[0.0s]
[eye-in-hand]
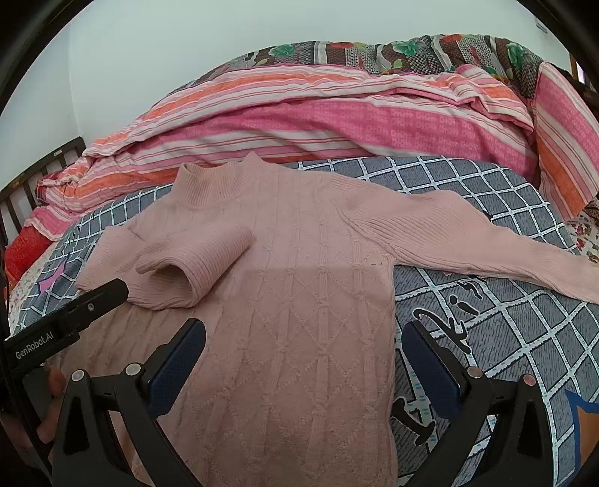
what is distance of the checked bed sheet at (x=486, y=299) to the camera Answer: 12.7 cm
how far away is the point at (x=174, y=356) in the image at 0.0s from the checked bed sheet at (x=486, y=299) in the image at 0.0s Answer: 19.2 cm
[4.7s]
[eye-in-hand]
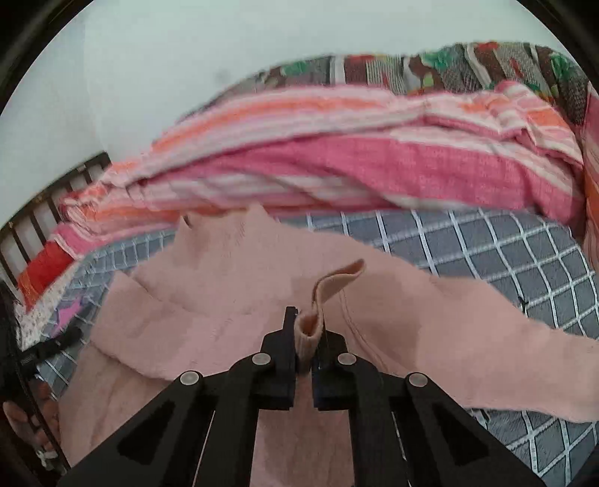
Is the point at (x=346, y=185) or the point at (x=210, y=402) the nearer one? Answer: the point at (x=210, y=402)
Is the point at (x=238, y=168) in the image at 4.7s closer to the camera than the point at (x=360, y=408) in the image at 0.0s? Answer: no
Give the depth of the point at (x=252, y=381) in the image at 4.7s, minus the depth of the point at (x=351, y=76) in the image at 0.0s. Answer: -24.5 cm
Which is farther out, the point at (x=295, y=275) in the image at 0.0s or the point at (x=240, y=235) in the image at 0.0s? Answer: the point at (x=240, y=235) in the image at 0.0s
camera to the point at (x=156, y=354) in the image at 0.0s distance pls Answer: 7.1 cm
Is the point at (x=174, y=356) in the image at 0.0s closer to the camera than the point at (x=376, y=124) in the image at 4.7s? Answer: yes
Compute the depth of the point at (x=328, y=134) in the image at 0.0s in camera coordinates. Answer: 31.0 cm
